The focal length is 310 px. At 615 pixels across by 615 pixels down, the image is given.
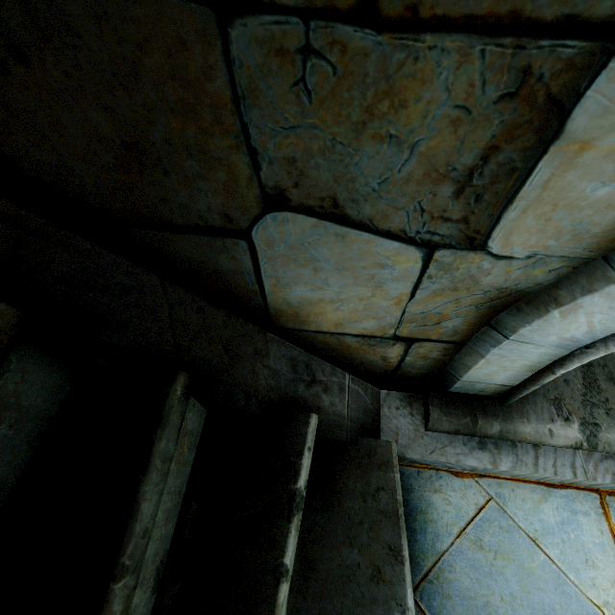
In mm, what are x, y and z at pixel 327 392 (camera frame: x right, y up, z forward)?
(75, -326, 1178)

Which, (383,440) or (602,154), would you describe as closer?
(602,154)

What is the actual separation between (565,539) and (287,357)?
132 cm

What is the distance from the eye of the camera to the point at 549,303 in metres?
0.82

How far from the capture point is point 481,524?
1248 mm

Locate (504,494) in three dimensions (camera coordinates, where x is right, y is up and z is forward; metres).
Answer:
(0.84, -0.79, 1.30)

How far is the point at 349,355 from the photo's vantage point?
1.30 metres

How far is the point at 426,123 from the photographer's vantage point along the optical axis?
20.5 inches

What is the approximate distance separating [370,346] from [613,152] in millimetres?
849

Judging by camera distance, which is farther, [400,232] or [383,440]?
[383,440]

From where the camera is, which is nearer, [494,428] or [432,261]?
[432,261]

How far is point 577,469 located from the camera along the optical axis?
3.99 ft

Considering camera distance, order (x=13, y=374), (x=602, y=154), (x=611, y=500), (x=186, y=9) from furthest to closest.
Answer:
1. (x=611, y=500)
2. (x=13, y=374)
3. (x=602, y=154)
4. (x=186, y=9)

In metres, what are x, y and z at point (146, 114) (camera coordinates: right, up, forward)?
(-0.30, 0.35, 0.57)

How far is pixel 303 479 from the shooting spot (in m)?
0.91

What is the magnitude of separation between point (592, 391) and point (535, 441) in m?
0.37

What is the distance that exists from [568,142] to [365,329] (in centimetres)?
72

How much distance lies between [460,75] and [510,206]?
0.94 ft

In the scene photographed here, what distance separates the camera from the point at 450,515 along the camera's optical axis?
127 centimetres

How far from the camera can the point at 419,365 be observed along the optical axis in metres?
1.30

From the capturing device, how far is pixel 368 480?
3.69 feet

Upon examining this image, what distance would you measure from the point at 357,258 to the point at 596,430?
1.31 m

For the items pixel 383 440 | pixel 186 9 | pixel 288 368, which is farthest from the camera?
pixel 383 440
